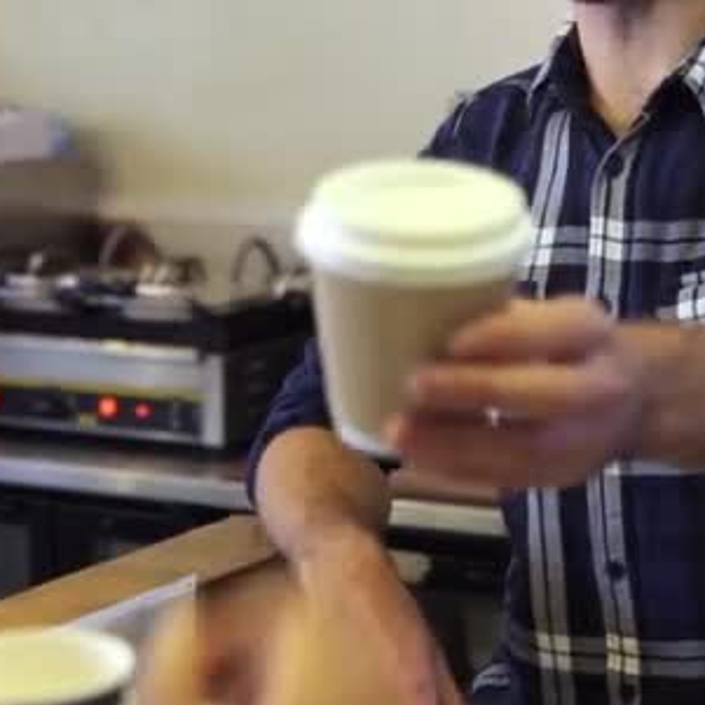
Judging from the image, the coffee cup lid seen at (x=415, y=223) is about 9.0cm long.
From the image, the width of the takeaway coffee cup seen at (x=404, y=275) is estimated at 8.4cm.
The estimated depth of the takeaway coffee cup seen at (x=404, y=275) from the camera is 113.4cm.
